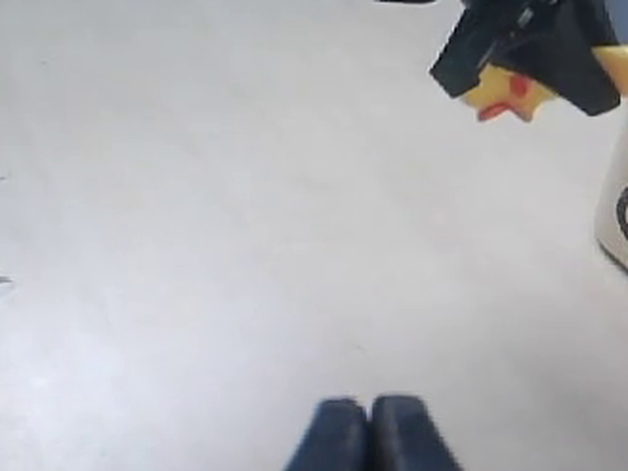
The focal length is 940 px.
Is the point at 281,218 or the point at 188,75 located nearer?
the point at 281,218

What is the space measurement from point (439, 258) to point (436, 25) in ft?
1.341

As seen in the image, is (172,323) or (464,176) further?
(464,176)

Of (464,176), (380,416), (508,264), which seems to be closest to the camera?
(380,416)

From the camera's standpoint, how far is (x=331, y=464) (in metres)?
0.097

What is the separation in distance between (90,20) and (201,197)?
0.955 ft

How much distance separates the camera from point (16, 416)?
1.585ft

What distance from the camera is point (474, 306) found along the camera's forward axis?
605mm

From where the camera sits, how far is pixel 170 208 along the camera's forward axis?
2.116 ft

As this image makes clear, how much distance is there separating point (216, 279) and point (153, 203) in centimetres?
8.9

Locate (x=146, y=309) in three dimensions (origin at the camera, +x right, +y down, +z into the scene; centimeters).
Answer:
(-9.8, 4.3, 55.9)

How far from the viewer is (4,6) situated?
856 mm

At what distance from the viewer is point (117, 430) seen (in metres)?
0.484

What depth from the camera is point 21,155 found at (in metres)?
0.670

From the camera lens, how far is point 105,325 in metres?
0.544

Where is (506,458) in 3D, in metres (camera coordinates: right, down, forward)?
(0.103, 0.120, 0.502)

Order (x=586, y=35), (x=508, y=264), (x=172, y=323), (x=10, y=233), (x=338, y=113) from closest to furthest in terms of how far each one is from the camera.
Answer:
(x=586, y=35), (x=172, y=323), (x=10, y=233), (x=508, y=264), (x=338, y=113)

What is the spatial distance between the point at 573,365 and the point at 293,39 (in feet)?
1.497

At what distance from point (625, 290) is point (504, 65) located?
0.263 m

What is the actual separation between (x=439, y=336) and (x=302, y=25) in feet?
1.469

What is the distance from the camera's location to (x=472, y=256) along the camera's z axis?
0.650 metres

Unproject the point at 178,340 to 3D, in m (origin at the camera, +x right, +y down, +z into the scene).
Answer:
(-0.077, 0.060, 0.542)

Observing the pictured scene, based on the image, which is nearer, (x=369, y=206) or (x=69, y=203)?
(x=69, y=203)
